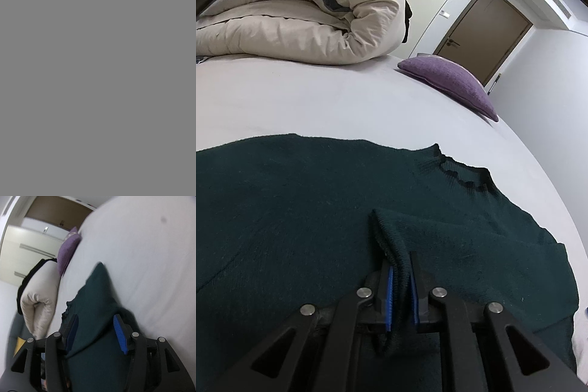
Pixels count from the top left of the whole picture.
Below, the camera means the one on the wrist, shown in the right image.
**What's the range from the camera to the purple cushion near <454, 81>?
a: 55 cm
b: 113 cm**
a

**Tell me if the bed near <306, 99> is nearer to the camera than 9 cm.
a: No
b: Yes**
a

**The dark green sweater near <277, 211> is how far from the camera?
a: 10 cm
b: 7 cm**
a

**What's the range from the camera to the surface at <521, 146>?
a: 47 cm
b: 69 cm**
b

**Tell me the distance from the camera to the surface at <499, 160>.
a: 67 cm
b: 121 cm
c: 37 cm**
c

